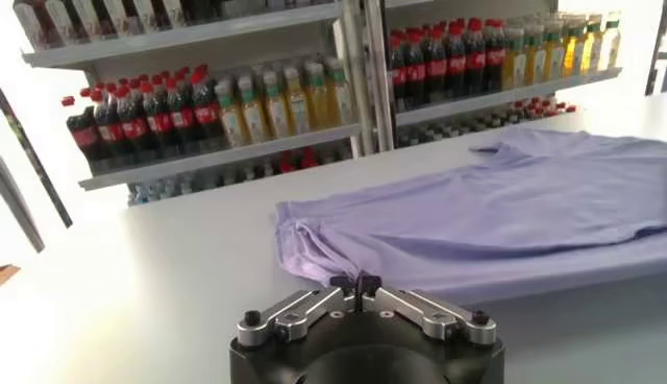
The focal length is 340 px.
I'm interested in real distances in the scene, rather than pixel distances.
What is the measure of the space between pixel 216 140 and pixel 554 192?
0.95m

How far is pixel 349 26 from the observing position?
3.365 feet

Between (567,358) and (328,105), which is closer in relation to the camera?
(567,358)

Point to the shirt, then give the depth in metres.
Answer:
(500, 210), 0.395 metres

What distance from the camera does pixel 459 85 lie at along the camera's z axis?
3.821 feet

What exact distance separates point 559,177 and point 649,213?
0.345ft

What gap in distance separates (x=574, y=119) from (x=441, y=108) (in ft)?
1.77

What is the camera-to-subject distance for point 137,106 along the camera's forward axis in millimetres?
998

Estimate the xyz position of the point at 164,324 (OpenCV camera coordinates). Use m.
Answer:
(-0.161, 0.120, 0.316)

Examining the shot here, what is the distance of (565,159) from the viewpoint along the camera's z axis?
481 mm

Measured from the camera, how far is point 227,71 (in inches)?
50.48

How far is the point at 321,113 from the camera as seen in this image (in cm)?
111.8

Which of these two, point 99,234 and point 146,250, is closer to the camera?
point 146,250

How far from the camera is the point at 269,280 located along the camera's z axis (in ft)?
1.15

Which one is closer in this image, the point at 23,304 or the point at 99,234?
the point at 23,304

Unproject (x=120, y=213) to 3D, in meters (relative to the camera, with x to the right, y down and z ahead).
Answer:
(-0.356, 0.030, 0.560)

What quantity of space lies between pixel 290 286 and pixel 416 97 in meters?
0.97

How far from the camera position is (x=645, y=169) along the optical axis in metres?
0.43
